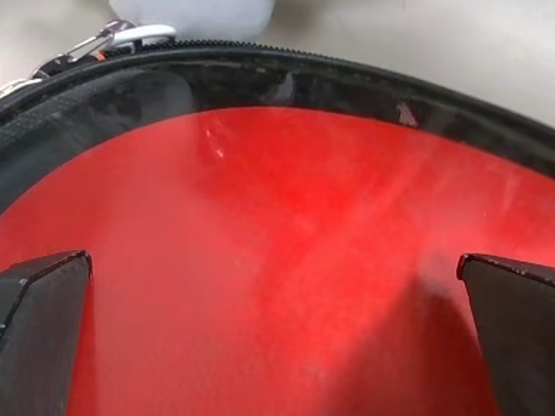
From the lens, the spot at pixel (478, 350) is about 10.7 cm away.
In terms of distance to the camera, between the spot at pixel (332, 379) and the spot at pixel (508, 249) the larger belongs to the spot at pixel (508, 249).
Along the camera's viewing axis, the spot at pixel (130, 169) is 11.8 cm out.
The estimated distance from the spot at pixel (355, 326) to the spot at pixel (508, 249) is 4.2 cm.
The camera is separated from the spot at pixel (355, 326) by 10.5 cm.
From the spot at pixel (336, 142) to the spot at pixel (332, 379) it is 5.7 cm.
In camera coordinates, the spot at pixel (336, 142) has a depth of 13.4 cm.
